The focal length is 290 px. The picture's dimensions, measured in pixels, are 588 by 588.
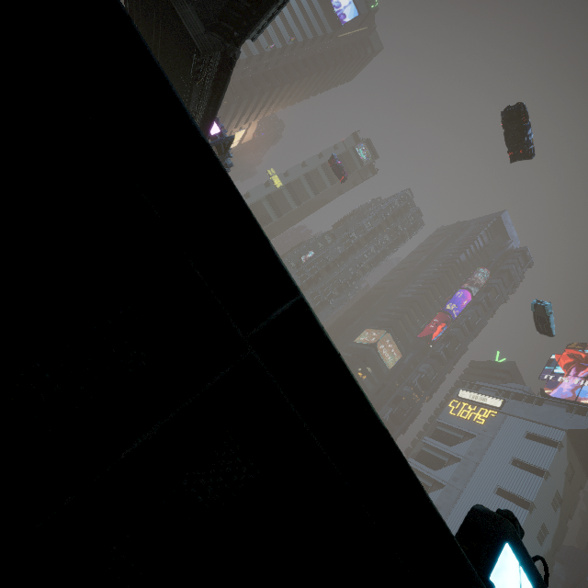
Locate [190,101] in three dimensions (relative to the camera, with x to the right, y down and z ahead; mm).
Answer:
(-4480, -8342, 12742)

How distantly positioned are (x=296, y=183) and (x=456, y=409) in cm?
6304

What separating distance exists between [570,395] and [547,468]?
52.4 feet

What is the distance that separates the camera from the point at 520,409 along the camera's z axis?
2277 inches

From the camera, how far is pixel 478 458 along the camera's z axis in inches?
2132

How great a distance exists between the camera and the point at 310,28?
62719 millimetres

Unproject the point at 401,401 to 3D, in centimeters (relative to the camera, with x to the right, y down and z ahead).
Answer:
(2582, 2560, 7031)

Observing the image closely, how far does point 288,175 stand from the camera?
7150 centimetres

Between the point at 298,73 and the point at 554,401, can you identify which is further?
the point at 298,73

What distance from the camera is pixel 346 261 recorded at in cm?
7281

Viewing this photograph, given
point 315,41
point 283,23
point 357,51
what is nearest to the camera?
point 283,23

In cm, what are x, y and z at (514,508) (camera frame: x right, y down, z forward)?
(3373, 3288, 4506)

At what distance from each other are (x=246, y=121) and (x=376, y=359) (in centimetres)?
6783

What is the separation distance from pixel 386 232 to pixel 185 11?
73581 mm

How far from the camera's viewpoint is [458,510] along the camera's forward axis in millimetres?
48812

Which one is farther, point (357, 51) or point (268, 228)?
point (357, 51)

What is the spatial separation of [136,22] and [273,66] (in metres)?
64.5

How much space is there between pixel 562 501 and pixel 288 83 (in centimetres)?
9521

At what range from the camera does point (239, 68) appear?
57250 millimetres

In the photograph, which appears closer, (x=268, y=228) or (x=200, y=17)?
(x=200, y=17)

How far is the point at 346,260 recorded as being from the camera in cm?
7281

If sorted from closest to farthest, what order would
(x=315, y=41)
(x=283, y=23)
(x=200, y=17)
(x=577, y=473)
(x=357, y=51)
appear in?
1. (x=200, y=17)
2. (x=577, y=473)
3. (x=283, y=23)
4. (x=315, y=41)
5. (x=357, y=51)

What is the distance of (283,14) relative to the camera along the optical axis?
5975cm
